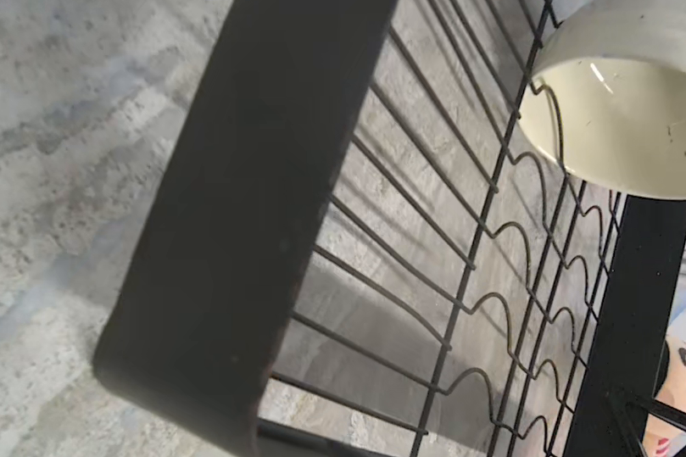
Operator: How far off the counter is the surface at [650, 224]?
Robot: 1.5in.
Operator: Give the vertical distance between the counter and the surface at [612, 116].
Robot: 1.9in.
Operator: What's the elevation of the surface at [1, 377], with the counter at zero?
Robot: 0.0in.
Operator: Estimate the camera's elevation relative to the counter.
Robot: 5.2in.
